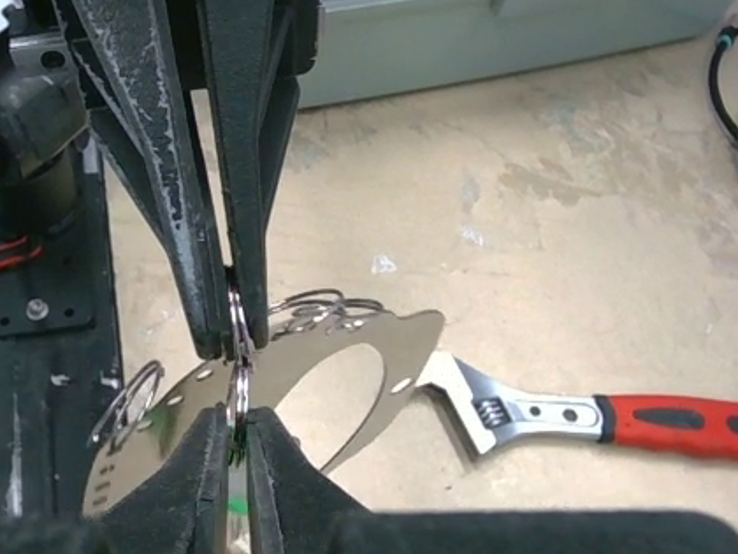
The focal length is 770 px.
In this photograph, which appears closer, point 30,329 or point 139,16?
point 139,16

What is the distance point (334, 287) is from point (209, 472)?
41.2cm

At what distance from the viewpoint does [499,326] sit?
0.51m

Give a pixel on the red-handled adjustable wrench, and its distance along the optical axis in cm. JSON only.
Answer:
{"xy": [614, 422], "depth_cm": 46.9}

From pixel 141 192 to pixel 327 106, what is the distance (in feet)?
1.47

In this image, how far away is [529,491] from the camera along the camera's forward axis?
453 mm

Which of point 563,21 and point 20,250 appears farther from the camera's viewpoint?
point 563,21

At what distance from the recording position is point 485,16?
565 millimetres

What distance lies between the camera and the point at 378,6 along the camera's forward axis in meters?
0.51

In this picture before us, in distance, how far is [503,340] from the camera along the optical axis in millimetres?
506

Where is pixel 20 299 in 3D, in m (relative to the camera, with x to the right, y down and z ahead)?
(-0.222, 0.015, 0.459)

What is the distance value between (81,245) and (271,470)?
0.43 meters

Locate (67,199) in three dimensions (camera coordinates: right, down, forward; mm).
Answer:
(-200, -51, 482)

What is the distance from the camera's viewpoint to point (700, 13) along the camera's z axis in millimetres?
669

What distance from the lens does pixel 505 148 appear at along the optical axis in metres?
0.60

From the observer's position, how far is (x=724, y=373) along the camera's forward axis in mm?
517

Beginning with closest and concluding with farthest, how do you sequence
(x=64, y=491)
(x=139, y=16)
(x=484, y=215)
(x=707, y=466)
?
(x=139, y=16) → (x=64, y=491) → (x=707, y=466) → (x=484, y=215)

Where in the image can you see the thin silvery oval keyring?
(174,400)

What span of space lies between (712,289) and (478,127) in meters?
0.20
